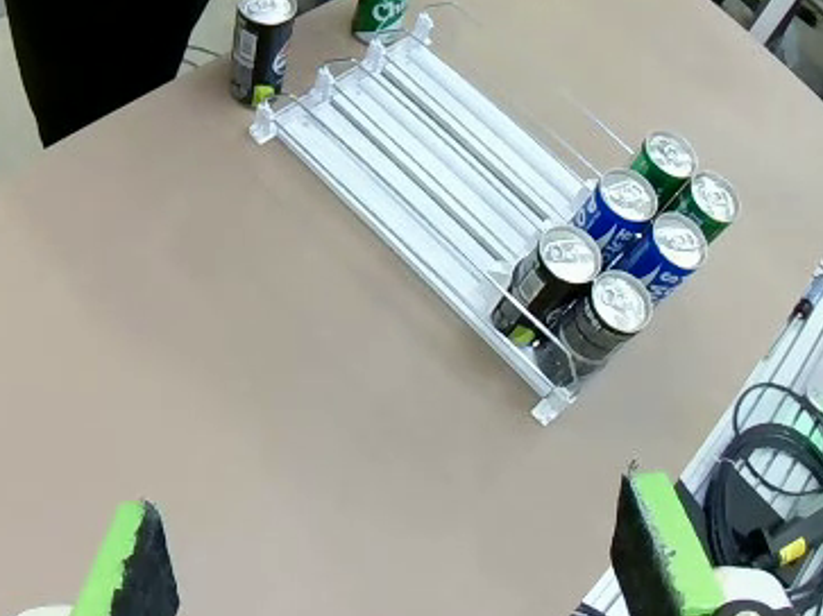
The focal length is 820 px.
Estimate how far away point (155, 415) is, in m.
0.61
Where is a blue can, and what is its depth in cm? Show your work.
Pixel: (617, 211)
Endpoints: (591, 235), (644, 182)
Size in pixels = sqrt((644 - 591)**2 + (235 - 182)**2) = 75 px
True size ~ 6.1 cm
Distance = focal length * true size / size in pixels = 820 * 6.1 / 75 = 66.7 cm
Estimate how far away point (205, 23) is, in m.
2.03
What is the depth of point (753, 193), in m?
0.87
